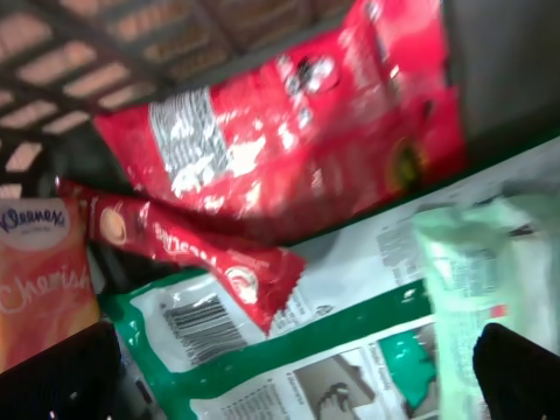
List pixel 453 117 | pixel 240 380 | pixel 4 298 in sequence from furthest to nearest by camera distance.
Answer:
1. pixel 240 380
2. pixel 453 117
3. pixel 4 298

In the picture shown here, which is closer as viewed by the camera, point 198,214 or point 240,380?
point 198,214

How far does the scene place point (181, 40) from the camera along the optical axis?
0.144 m

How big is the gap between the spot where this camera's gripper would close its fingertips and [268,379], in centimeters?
12.1

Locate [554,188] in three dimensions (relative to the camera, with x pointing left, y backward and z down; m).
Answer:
(-0.122, -0.162, -0.010)

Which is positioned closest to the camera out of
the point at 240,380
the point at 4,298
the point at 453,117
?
the point at 4,298

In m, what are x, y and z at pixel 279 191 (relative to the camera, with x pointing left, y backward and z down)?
(0.000, -0.166, -0.008)

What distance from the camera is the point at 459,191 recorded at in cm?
16.1

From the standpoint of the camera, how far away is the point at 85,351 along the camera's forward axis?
0.284 ft

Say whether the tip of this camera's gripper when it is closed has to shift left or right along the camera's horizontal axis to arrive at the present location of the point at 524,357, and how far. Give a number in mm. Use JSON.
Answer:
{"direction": "right", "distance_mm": 47}

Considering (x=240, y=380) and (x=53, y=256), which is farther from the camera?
(x=240, y=380)

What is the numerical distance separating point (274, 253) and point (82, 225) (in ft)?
0.359

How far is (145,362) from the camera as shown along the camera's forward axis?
203 mm

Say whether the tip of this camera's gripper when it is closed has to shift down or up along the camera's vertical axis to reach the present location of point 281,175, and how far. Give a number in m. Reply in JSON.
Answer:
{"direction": "up", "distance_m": 0.049}

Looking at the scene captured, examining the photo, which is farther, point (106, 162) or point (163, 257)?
point (106, 162)

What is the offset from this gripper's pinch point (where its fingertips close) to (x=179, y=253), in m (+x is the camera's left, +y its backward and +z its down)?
(0.046, -0.071, -0.015)

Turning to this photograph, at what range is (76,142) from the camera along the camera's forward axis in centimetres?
19.9

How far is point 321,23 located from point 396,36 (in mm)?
32

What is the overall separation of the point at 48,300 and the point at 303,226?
11.5 cm

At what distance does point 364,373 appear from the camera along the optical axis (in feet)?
0.652

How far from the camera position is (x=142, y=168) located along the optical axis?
177 millimetres

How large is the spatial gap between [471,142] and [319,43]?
90 millimetres

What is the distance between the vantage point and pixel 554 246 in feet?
0.486

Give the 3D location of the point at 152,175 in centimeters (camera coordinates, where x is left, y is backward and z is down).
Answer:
(5.8, -17.5, -1.6)

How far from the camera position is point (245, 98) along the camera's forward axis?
161mm

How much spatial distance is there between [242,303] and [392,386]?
0.108 m

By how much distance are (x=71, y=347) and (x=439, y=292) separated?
0.463 ft
